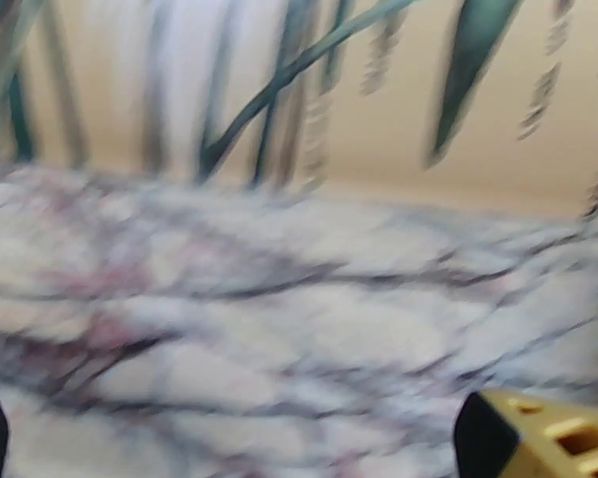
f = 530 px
**Question:** What's the distance from my viewpoint to the point at (502,283)?
**Answer:** 468mm

**Question:** Quick one: depth of the point at (104,337)?
**Answer:** 340mm

**Question:** Judging from the image, how far is the point at (162,54) from the point at (323,425)?
**Answer:** 330mm

**Question:** How far off is the point at (502,283) from the point at (382,208)?
**Answer:** 143mm

**Question:** Please tell me the depth of the point at (162,54) as seen from the camera.
**Answer:** 431mm

**Question:** Need depth of the point at (323,425) from the camera.
**Answer:** 327mm

**Question:** Camera-to-point at (382,208) range?
**Answer:** 520mm

**Question:** the depth at the point at (354,438)?
**Answer:** 323mm

